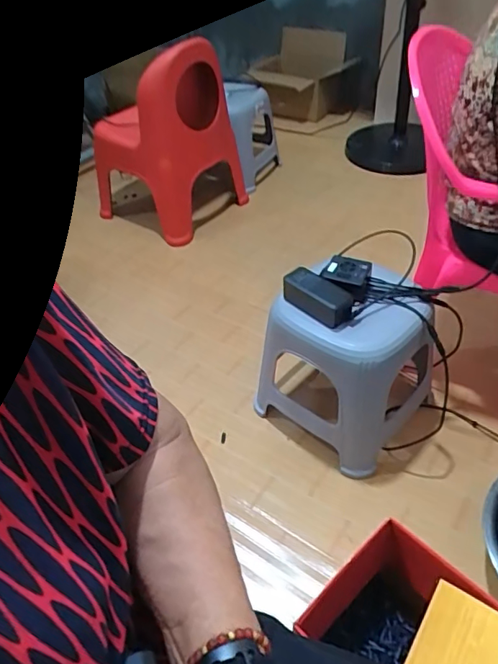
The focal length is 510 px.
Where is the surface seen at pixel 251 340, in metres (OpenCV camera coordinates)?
(0.007, 0.022, 1.348)

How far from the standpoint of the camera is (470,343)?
1.31 metres

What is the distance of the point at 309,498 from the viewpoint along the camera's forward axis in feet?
3.28

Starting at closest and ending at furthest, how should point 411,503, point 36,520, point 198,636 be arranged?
point 36,520 → point 198,636 → point 411,503

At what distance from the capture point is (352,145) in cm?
219.8

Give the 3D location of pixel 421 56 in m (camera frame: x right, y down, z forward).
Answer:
(0.370, -0.592, 1.100)

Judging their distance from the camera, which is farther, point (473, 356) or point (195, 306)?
point (195, 306)

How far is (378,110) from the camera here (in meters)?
2.45

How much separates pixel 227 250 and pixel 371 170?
717 mm

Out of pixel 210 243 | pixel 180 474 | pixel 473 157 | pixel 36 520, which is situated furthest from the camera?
pixel 210 243

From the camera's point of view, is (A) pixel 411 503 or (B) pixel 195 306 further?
(B) pixel 195 306

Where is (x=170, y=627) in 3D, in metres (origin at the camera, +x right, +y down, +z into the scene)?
(-0.047, 0.179, 0.309)

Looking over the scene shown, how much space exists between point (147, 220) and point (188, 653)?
1.71 m

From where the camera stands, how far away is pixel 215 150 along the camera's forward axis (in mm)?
1599

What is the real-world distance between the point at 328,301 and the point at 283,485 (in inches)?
15.32

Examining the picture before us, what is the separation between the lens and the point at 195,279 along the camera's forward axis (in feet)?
5.17

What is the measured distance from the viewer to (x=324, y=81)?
228.6 centimetres

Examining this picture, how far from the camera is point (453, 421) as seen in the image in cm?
112.2

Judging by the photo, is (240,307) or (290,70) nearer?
(240,307)

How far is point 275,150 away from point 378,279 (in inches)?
52.18

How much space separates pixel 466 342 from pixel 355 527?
0.61 m

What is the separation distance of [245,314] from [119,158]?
2.272 ft

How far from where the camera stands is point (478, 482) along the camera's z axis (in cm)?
100.8
